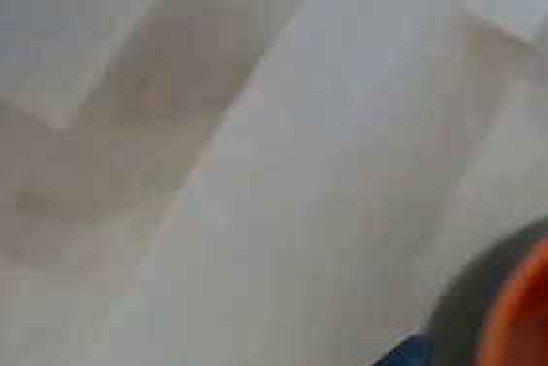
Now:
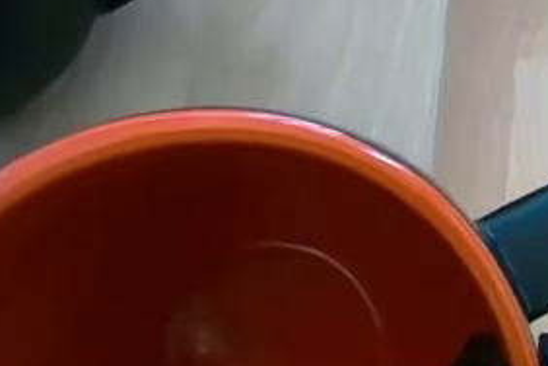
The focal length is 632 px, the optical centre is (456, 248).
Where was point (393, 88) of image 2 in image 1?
out of view
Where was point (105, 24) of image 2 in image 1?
out of view
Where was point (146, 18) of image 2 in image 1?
out of view
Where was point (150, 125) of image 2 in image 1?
out of view
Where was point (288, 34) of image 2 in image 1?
out of view
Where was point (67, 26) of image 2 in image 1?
out of view
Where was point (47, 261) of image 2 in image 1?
out of view
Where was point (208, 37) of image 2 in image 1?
out of view
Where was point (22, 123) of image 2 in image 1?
out of view
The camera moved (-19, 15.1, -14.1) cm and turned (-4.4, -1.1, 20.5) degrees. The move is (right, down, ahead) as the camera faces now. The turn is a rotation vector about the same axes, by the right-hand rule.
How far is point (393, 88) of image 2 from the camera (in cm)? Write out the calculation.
Same point in image 1: out of view, so can't triangulate
Estimated depth ~ 20.3 cm
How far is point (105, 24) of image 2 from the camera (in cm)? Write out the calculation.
Same point in image 1: out of view, so can't triangulate
Estimated depth ~ 19.9 cm
